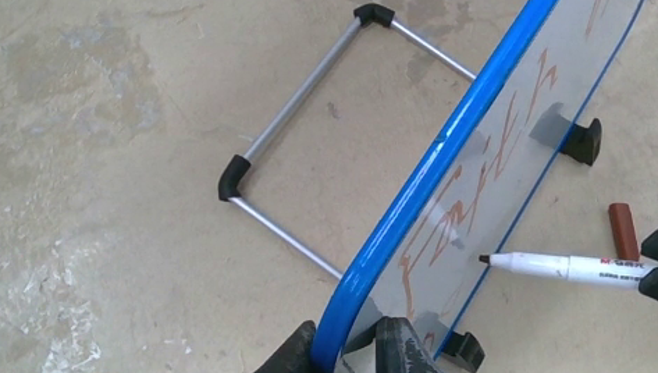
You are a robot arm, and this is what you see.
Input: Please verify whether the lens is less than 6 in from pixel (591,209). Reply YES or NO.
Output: NO
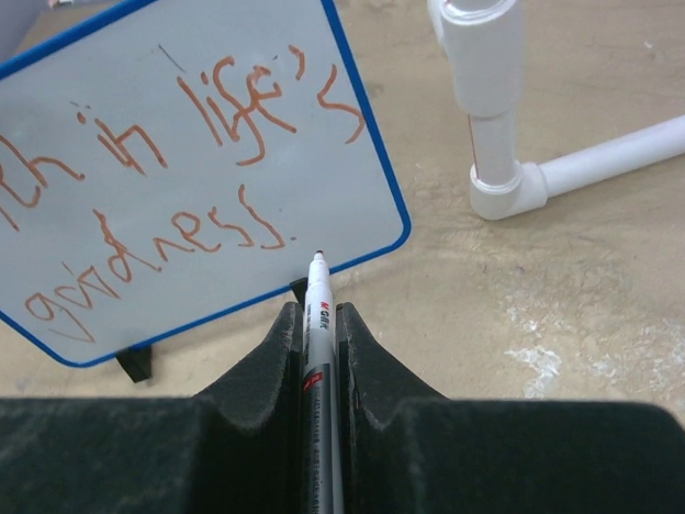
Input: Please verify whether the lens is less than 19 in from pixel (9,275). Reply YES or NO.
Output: YES
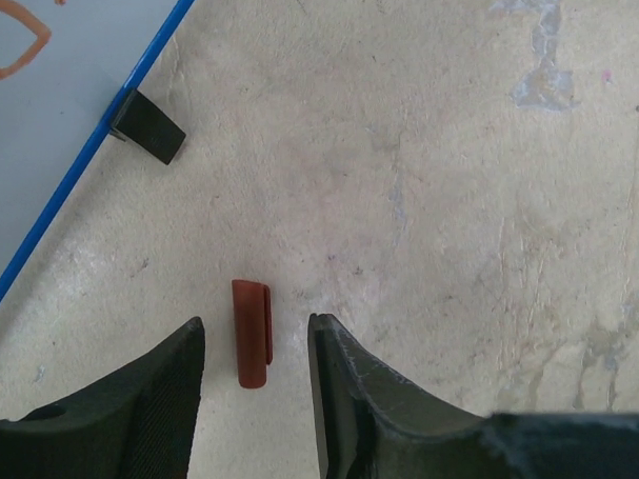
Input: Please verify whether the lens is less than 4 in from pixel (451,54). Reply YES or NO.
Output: NO
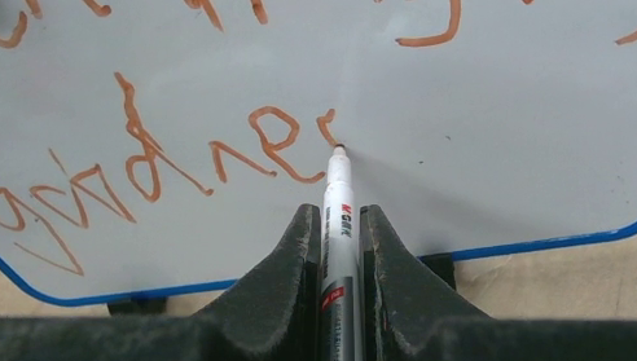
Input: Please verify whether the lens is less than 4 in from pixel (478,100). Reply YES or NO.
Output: NO
